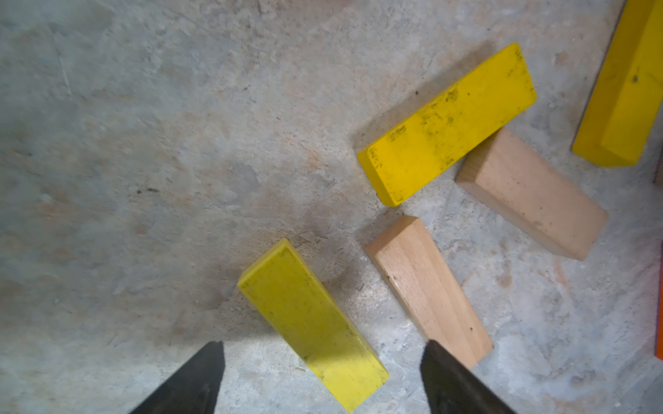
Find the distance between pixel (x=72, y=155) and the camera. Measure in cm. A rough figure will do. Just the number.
10
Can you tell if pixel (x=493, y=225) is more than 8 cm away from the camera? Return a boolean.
True
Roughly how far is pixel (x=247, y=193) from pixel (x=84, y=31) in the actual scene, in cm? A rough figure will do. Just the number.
8
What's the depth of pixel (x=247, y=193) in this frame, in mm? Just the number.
109
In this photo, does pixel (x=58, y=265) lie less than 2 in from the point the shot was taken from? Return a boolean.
False
